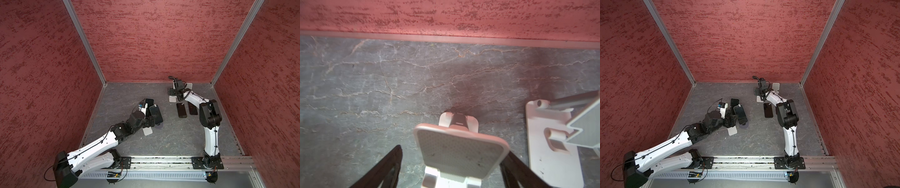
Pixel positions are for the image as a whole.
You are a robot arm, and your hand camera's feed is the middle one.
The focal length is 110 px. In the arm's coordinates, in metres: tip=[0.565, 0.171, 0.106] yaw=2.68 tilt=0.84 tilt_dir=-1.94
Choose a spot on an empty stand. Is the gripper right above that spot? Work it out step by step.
Empty stand: pixel (461, 146)
Spot straight below the gripper: (446, 151)
Error right in the picture: about 0.013 m
Error up in the picture: about 0.005 m
Picture right, in the arm's axes = (cos(yaw), sin(yaw)) = (cos(2.68), sin(2.68)) = (-0.895, 0.445)
Picture up, in the arm's axes = (-sin(yaw), cos(yaw)) = (-0.445, -0.895)
Move = error right * picture right + error up * picture up = 0.013 * (-0.895, 0.445) + 0.005 * (-0.445, -0.895) = (-0.014, 0.001) m
Target = tip + move = (0.565, 0.171) + (-0.014, 0.001) = (0.551, 0.172) m
Distance to move = sqrt((-0.014)^2 + 0.001^2) = 0.014 m
Lined up (within 0.02 m)? 0.014 < 0.02, so yes
